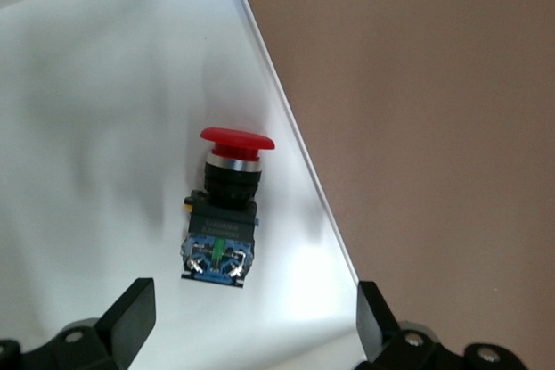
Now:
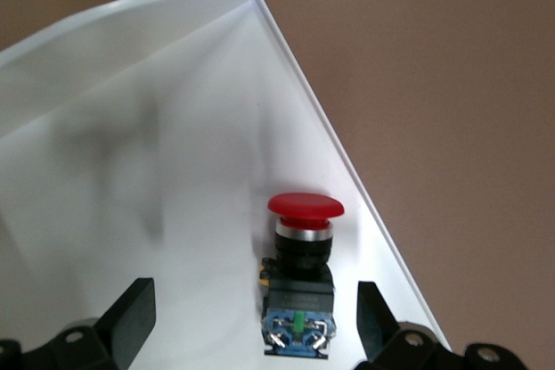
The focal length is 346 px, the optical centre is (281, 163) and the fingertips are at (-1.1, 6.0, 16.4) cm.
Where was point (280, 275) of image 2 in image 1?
[205, 203]
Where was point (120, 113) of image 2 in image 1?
[64, 24]
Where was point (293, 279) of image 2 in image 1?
[217, 207]
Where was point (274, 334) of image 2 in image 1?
[194, 260]
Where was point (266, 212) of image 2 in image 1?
[199, 141]
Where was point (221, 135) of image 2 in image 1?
[163, 63]
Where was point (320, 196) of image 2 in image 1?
[256, 134]
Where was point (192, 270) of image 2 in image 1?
[123, 194]
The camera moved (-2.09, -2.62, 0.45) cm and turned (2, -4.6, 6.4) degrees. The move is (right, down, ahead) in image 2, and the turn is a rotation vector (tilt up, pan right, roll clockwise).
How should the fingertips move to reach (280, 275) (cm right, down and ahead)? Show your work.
In image 1: (205, 203)
Lens distortion: small
Without the rotation = (205, 203) rotated by (-2, 4.6, -6.4) degrees = (239, 221)
Disparity in y = 221 − 275 = -54 px
Pixels from centre = 221 − 163 = 58 px
Depth = (focal length × move down − pixels from centre × move ahead) ÷ disparity = (346 × (-2.62) − 58 × 0.45) ÷ (-54) = (-906.52 − 26.1) ÷ (-54) = -932.62 ÷ (-54) = 17.3 cm
Right of the camera = (x − centre x) × depth ÷ focal length = (280 − 281) × 17.3 ÷ 346 = -0.1 cm
Down from the camera = (y − centre y) × depth ÷ focal length = (275 − 163) × 17.3 ÷ 346 = 5.6 cm
Offset = (right, down, depth) − fingertips = (-0.1, 5.6, 17.3) − (-1.1, 6.0, 16.4) = (1.0, -0.4, 0.9) cm
Between the fingers? maybe
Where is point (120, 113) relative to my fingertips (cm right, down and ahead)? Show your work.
In image 1: (64, 24)
Lens distortion: small
Without the rotation = (64, 24) rotated by (-2, 4.6, -6.4) degrees = (91, 66)
Disparity in y = 66 − 113 = -47 px
Pixels from centre = 66 − 163 = -97 px
Depth = (focal length × move down − pixels from centre × move ahead) ÷ disparity = (346 × (-2.62) − (-97) × 0.45) ÷ (-47) = (-906.52 − (-43.65)) ÷ (-47) = -862.87 ÷ (-47) = 18.4 cm
Right of the camera = (x − centre x) × depth ÷ focal length = (120 − 281) × 18.4 ÷ 346 = -8.6 cm
Down from the camera = (y − centre y) × depth ÷ focal length = (113 − 163) × 18.4 ÷ 346 = -2.7 cm
Offset = (right, down, depth) − fingertips = (-8.6, -2.7, 18.4) − (-1.1, 6.0, 16.4) = (-7.5, -8.7, 2.0) cm
Between the fingers? no
